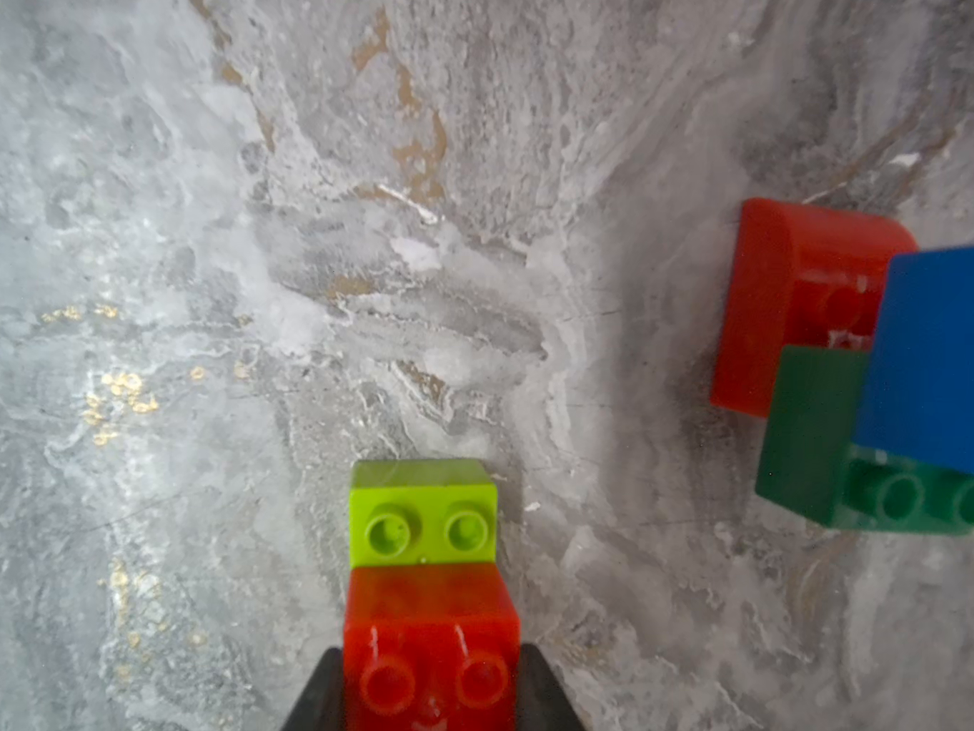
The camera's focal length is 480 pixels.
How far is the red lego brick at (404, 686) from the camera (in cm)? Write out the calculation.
Physical size: about 2.9 cm
Opposite edges: (345, 688), (513, 684)
Size in pixels = sqrt((513 - 345)^2 + (688 - 684)^2) = 168 px
Depth = focal length * physical size / size in pixels = 480 * 2.9 / 168 = 8.3 cm
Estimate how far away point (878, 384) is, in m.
0.083
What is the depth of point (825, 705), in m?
0.146
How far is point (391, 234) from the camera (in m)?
0.112
